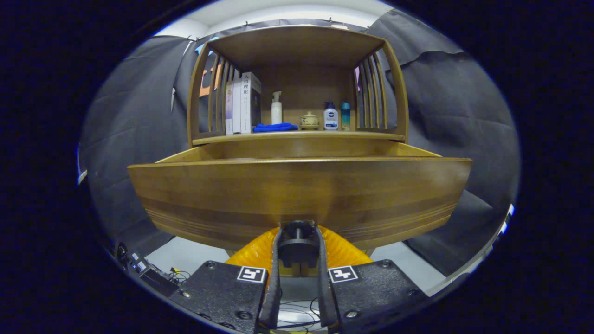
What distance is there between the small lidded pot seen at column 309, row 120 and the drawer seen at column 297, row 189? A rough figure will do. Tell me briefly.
Estimated: 49 centimeters.
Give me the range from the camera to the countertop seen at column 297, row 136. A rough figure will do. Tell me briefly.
The depth is 31 centimeters.
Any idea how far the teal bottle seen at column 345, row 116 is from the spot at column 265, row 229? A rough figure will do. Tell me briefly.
My estimate is 61 centimeters.
